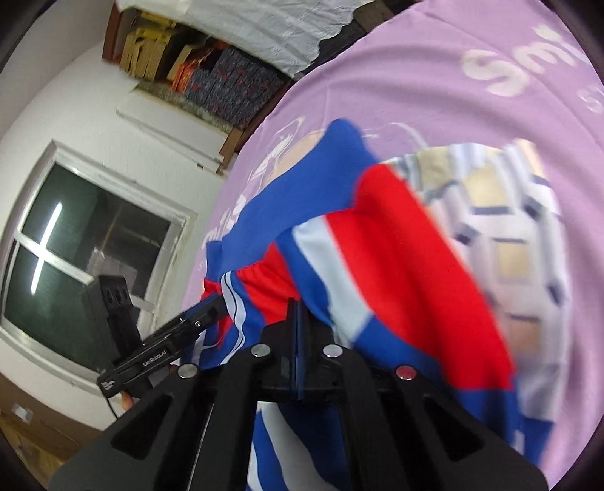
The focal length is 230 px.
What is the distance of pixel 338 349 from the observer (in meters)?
0.077

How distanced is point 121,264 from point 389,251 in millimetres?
1375

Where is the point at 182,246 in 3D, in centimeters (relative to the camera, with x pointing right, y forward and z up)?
(-64.1, 115.9, 0.0)

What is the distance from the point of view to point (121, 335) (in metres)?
0.159

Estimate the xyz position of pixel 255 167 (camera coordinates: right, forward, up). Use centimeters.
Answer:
(-8.5, 42.2, 15.1)

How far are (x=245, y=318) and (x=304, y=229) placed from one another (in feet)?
0.275

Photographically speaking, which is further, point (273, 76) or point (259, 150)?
point (273, 76)

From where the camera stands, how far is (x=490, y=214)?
0.212 feet

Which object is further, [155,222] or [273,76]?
[155,222]

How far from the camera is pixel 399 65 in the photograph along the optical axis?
17.6 cm

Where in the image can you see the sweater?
(396, 256)

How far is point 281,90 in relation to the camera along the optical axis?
1010mm

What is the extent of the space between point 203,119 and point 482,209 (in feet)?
5.165

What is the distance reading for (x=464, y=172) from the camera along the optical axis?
0.260 feet

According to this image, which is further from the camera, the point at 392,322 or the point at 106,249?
the point at 106,249

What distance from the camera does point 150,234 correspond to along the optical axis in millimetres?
1129

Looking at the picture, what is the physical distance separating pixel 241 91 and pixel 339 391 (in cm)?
143.9

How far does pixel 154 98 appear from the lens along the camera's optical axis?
3.362 ft
